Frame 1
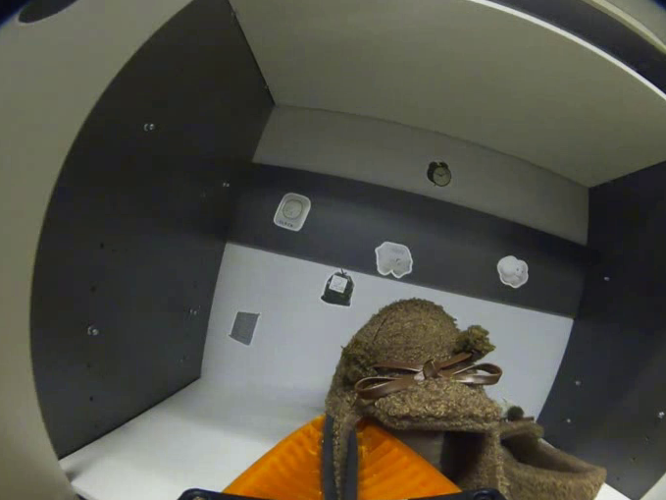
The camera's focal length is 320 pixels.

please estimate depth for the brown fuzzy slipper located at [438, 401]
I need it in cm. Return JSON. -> {"value_cm": 11.4}
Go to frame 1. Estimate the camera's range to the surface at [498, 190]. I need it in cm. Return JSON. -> {"value_cm": 36.5}
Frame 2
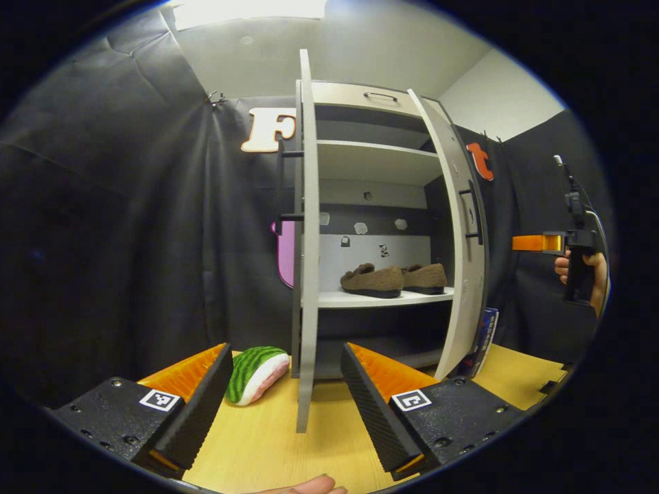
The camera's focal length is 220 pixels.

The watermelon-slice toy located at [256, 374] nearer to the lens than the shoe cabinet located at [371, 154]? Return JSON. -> {"value": true}
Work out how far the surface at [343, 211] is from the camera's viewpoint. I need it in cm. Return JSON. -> {"value_cm": 77.8}
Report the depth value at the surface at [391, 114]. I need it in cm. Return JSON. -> {"value_cm": 56.0}
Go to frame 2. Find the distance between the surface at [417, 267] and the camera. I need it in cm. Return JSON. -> {"value_cm": 61.3}
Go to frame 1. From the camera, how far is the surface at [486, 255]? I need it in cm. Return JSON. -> {"value_cm": 35.9}
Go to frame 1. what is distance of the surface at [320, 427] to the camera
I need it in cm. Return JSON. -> {"value_cm": 11.8}
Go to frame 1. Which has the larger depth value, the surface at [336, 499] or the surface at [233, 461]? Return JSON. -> {"value": "surface at [233, 461]"}
